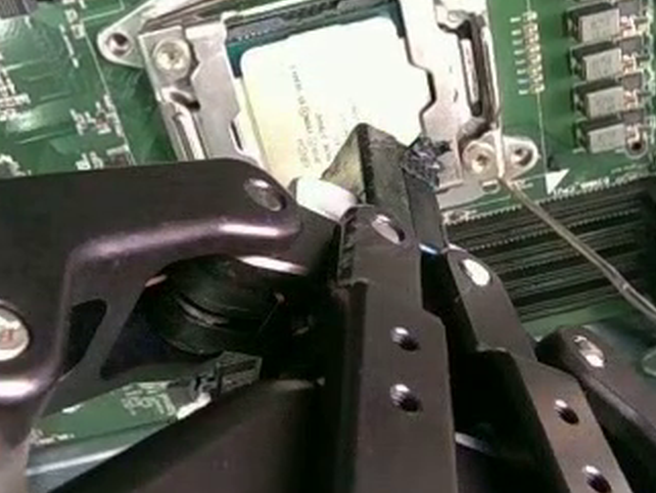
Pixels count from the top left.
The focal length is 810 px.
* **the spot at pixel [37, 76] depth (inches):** 7.8
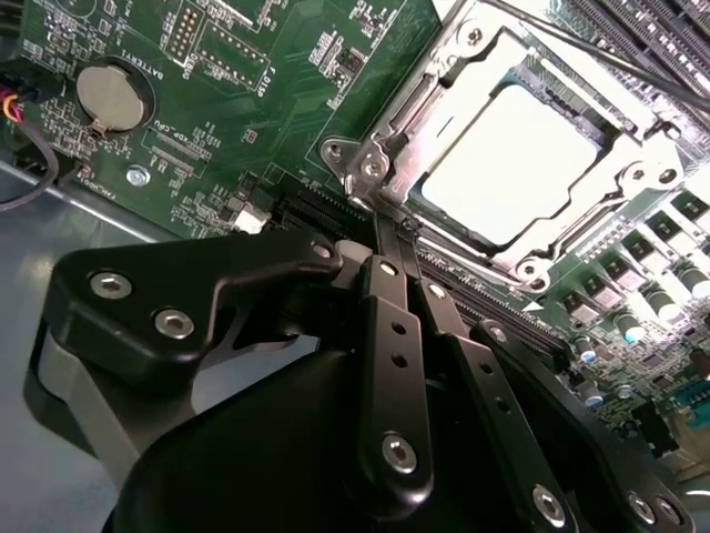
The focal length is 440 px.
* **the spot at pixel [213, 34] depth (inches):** 4.9
